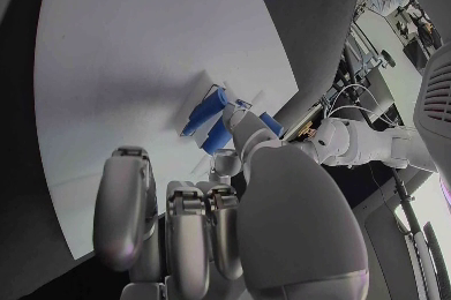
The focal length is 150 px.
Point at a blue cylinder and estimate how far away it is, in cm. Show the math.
Position in the image: (213, 103)
Opposite edges: (183, 128), (226, 94)
Size in pixels = sqrt((226 - 183)**2 + (128 - 94)**2) = 55 px
Real size ~ 4.7 cm
Distance from the camera = focal length * real size / size in pixels = 150 * 4.7 / 55 = 12.8 cm
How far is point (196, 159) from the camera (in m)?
0.249
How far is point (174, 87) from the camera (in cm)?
10.6
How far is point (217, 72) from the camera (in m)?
0.126
